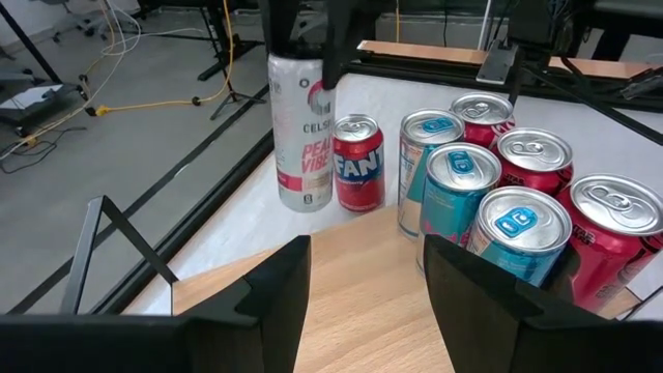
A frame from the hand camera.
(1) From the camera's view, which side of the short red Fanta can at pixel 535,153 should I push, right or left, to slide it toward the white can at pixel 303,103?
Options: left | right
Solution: right
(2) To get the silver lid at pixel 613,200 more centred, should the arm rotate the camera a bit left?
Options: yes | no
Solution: no
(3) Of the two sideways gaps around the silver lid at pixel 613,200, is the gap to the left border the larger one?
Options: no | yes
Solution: yes
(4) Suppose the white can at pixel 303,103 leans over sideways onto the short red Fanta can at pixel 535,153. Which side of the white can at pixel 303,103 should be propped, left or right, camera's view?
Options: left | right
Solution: right
